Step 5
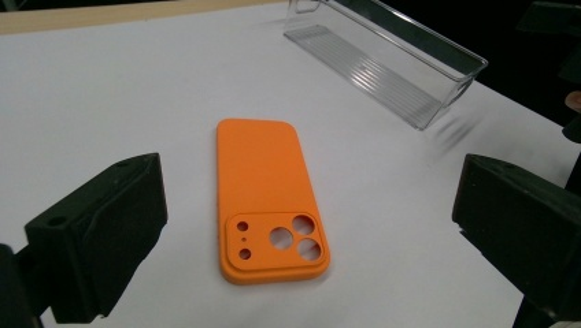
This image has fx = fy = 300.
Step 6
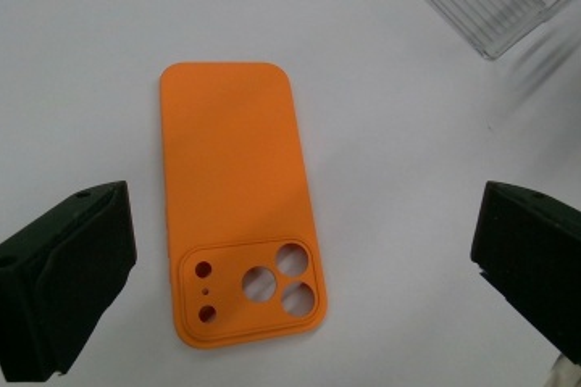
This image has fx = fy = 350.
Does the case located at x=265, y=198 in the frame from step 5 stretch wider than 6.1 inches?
Nope
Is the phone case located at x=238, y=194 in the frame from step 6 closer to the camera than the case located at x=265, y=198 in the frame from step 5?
Yep
